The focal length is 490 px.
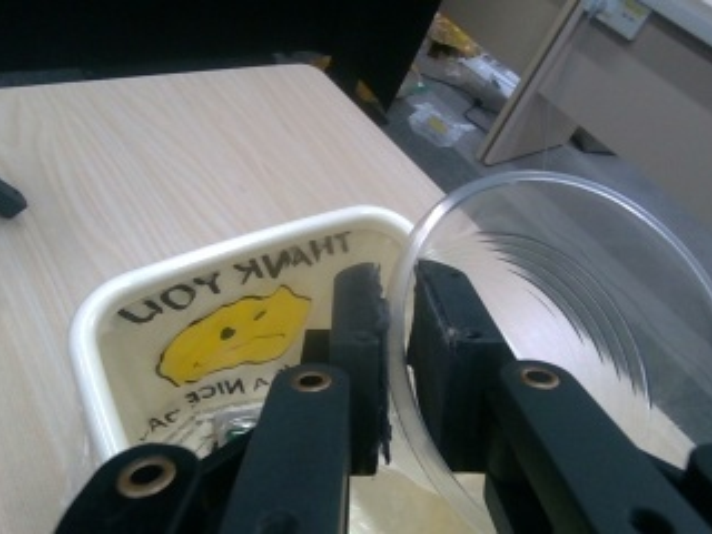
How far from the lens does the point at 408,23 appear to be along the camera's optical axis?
1.388 meters

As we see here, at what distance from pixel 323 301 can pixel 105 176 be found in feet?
0.802

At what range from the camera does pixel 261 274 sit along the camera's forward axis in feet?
0.743

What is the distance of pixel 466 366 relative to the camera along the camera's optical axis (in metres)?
0.076

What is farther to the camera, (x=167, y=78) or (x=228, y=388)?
(x=167, y=78)

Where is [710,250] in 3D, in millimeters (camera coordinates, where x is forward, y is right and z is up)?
(1871, 1371, 65)

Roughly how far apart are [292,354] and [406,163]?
0.303m

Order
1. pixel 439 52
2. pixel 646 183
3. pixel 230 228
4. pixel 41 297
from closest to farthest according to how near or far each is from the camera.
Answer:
pixel 41 297
pixel 230 228
pixel 646 183
pixel 439 52

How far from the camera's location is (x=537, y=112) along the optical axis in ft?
5.570

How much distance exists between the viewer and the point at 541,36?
156.2cm

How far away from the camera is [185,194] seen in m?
0.410

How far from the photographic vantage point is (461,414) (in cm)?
7.8

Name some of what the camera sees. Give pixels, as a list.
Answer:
- clear round plastic cup [604, 301]

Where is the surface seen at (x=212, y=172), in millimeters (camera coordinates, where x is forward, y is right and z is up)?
(436, -130, 86)

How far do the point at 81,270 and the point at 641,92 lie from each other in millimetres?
1517

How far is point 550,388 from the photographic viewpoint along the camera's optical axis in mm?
68

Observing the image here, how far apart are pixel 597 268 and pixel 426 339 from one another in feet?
0.344

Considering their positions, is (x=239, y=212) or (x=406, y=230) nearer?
(x=406, y=230)
